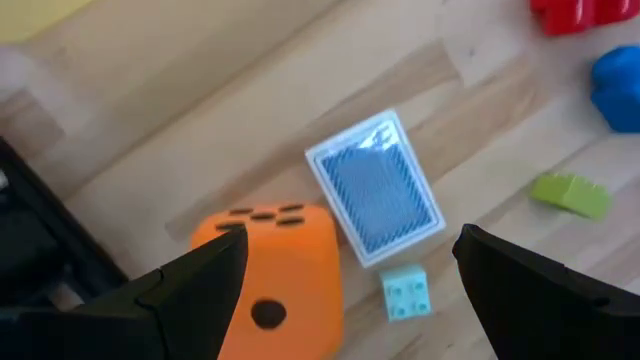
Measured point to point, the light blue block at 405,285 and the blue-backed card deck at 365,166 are 91 mm apart.
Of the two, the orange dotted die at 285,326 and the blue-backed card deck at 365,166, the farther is the blue-backed card deck.
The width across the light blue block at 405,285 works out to 30 mm.
